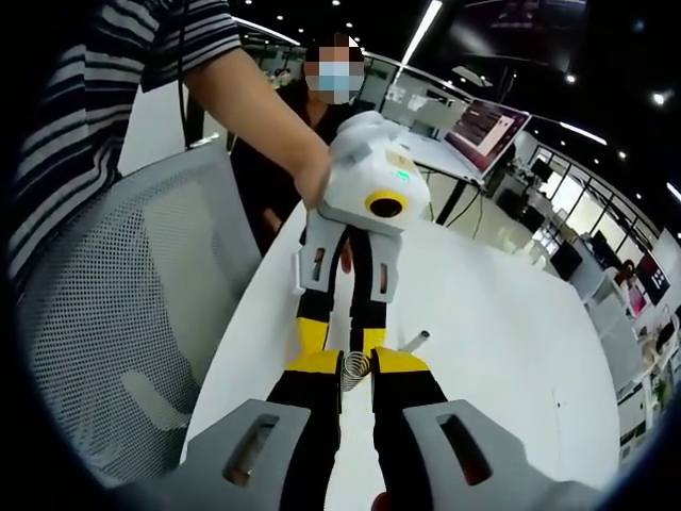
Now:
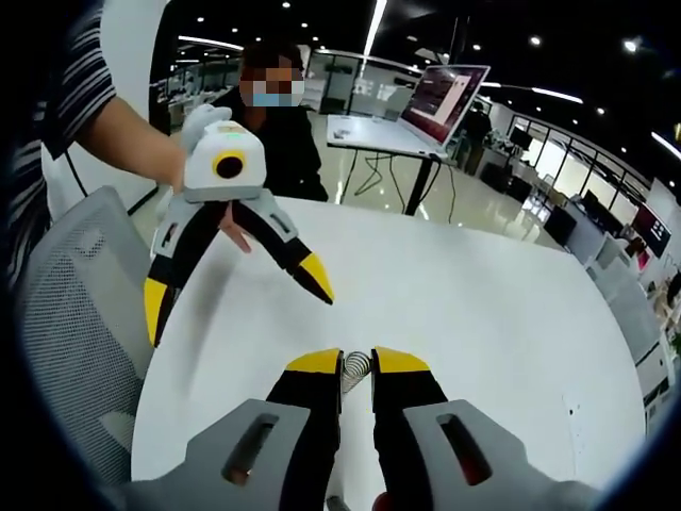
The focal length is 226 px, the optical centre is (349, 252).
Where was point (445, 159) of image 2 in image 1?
[482, 185]
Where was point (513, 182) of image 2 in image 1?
[527, 211]
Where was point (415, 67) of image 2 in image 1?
[450, 83]
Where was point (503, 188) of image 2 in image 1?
[517, 216]
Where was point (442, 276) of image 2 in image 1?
[470, 279]
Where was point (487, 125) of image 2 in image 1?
[512, 152]
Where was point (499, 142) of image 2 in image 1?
[520, 170]
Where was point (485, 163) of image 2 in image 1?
[504, 188]
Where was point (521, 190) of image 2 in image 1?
[534, 220]
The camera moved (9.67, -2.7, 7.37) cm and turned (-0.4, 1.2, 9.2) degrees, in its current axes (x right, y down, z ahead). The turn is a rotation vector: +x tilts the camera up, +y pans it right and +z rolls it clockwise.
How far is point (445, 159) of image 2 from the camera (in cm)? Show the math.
Same point in image 1: (482, 185)
Lens distortion: too large to triangulate
Depth by eye ≈ 42.8 cm
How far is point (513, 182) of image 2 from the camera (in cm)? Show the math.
Same point in image 1: (527, 211)
Lens distortion: too large to triangulate
Depth by eye ≈ 348.2 cm
